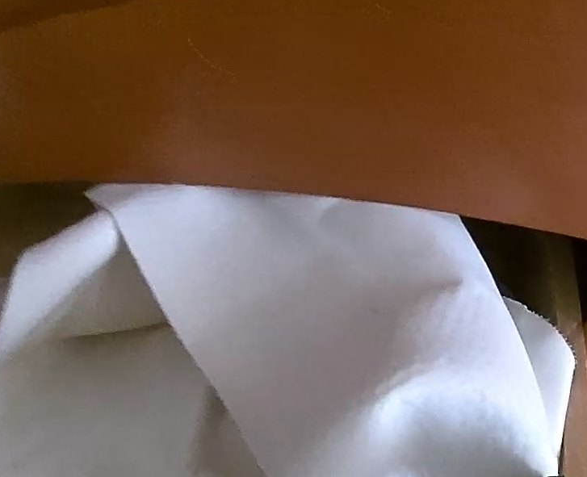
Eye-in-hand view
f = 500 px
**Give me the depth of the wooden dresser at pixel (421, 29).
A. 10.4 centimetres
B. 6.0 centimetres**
A

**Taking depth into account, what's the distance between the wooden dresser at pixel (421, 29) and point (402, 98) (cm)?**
1.9 centimetres.

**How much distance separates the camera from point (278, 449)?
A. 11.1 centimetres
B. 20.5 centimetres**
A

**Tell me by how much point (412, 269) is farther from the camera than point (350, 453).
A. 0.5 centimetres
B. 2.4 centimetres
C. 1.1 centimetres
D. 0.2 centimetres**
B

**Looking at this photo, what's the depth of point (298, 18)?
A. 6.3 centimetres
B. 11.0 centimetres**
B

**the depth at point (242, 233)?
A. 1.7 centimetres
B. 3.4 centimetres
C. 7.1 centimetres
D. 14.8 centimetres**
D

